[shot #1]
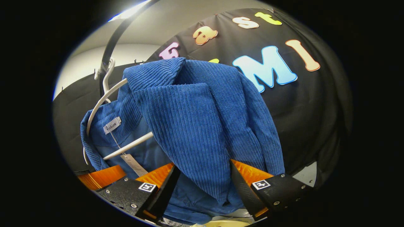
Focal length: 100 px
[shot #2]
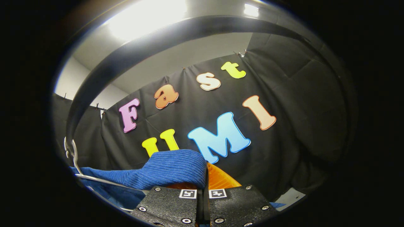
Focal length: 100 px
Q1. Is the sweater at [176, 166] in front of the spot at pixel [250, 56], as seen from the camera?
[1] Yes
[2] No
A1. 1

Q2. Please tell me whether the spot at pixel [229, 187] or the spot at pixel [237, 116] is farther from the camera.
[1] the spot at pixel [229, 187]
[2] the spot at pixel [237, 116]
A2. 2

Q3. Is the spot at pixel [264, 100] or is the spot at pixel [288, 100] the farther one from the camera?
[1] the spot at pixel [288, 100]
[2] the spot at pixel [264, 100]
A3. 2

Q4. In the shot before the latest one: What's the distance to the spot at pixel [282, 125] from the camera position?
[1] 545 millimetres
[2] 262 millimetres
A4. 1

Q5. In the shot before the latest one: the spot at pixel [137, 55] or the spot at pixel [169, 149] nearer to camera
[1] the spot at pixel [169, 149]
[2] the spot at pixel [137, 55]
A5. 1

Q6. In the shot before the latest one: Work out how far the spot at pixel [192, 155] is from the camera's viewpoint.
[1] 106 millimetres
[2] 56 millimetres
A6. 1

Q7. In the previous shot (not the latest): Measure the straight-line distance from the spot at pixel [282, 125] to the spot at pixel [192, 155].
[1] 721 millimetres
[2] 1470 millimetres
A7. 1

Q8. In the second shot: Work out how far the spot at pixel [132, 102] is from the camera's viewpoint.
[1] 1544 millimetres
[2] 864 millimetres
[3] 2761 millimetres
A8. 2

